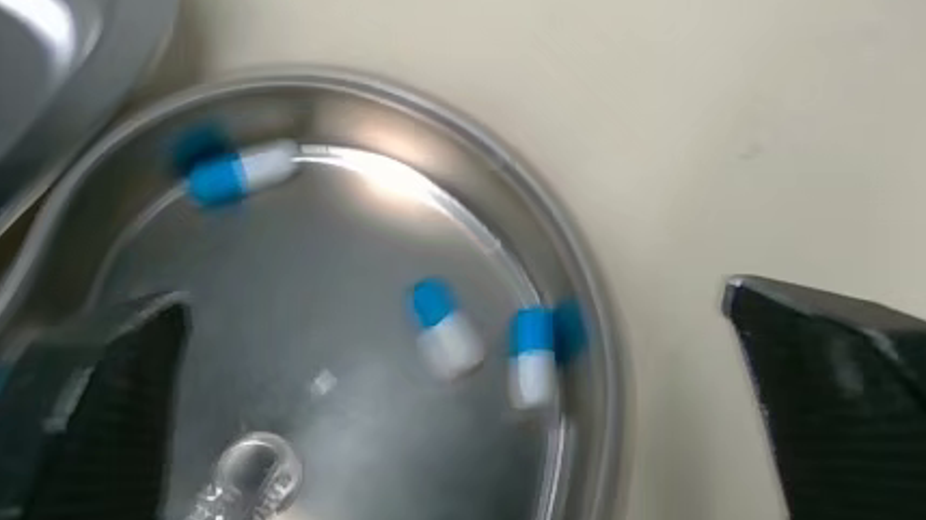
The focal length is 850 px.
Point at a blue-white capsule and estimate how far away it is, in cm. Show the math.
Location: (450, 341)
Opposite edges: (418, 283), (464, 373)
Span in the image = √((464 − 418)² + (373 − 283)²) = 101 px
Actual span ≈ 2.0 cm
Depth = focal length × actual span ÷ span in the image = 850 × 2.0 ÷ 101 = 16.8 cm
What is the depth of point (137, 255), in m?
0.168
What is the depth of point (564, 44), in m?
0.201
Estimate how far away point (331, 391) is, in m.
0.161
